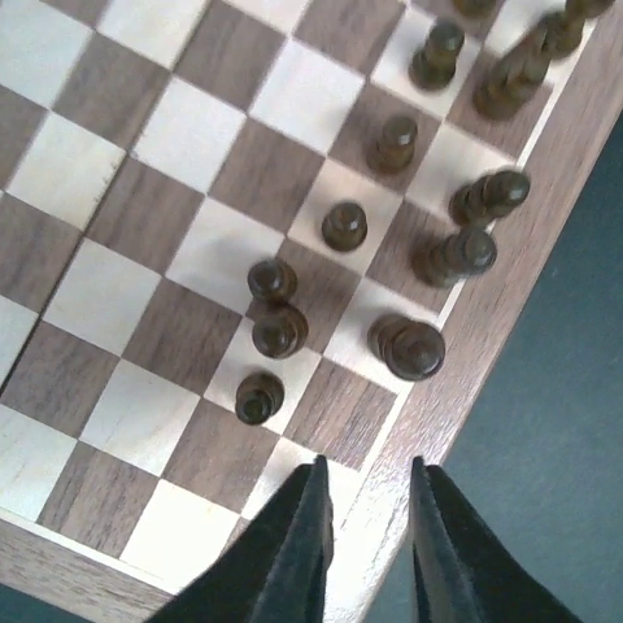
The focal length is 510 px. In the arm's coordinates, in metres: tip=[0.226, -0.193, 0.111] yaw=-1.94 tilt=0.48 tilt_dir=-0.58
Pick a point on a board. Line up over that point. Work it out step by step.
Board: at (148, 148)
Spot straight below the gripper: (347, 416)
Error right in the picture: about -0.067 m
Error up in the picture: about 0.089 m
Picture right, in the arm's axes = (cos(yaw), sin(yaw)) = (cos(-1.94), sin(-1.94)) = (-0.361, -0.933)
Picture up, in the arm's axes = (-sin(yaw), cos(yaw)) = (0.933, -0.361)
Move = error right * picture right + error up * picture up = -0.067 * (-0.361, -0.933) + 0.089 * (0.933, -0.361) = (0.107, 0.030) m
New position = tip + move = (0.226, -0.193) + (0.107, 0.030) = (0.333, -0.163) m
Length of the move = sqrt(0.107^2 + 0.030^2) = 0.111 m
Already lined up (within 0.02 m)? 0.111 >= 0.02, so no
